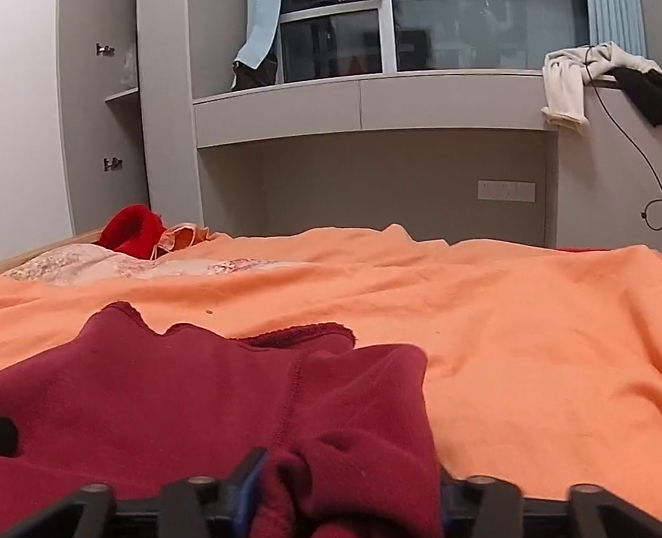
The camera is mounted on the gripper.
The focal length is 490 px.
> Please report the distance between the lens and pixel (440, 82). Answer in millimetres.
About 1572 mm.
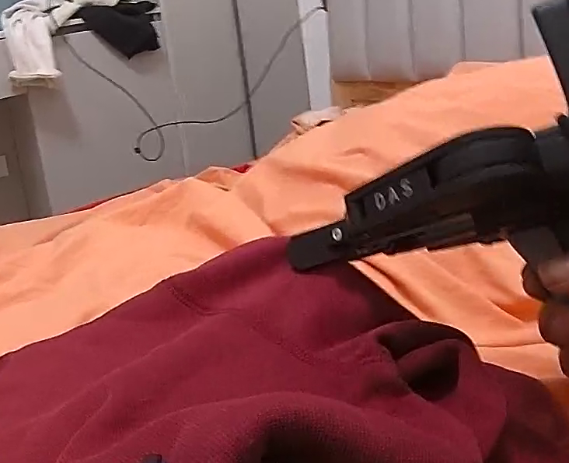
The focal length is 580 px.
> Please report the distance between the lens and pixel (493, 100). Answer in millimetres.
About 624 mm.
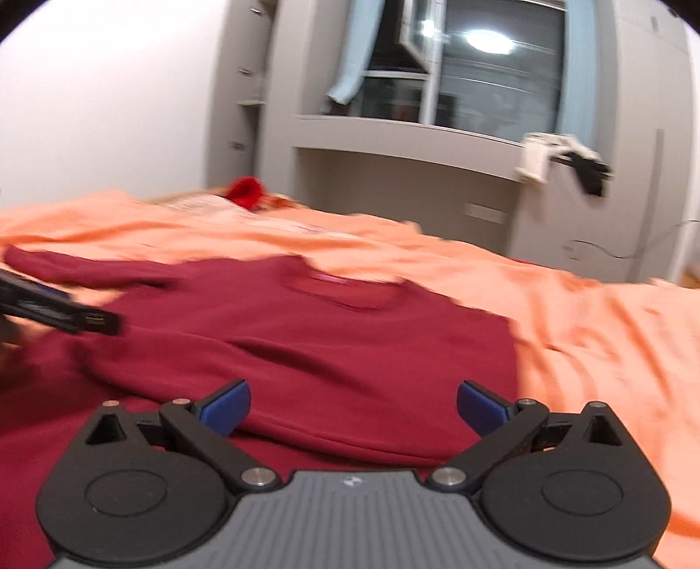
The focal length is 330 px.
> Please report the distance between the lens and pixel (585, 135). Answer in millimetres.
About 1492 mm.
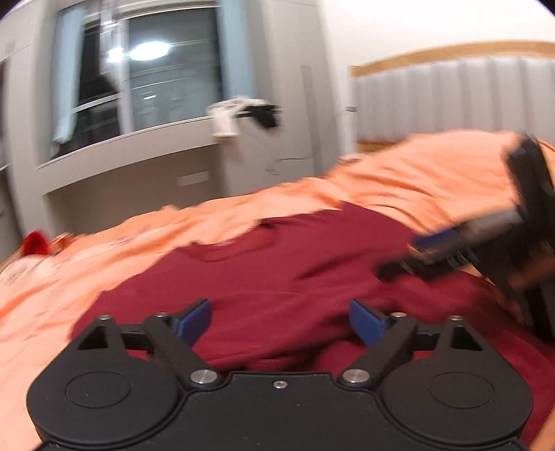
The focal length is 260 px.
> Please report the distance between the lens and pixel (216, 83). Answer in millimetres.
About 2324 mm.
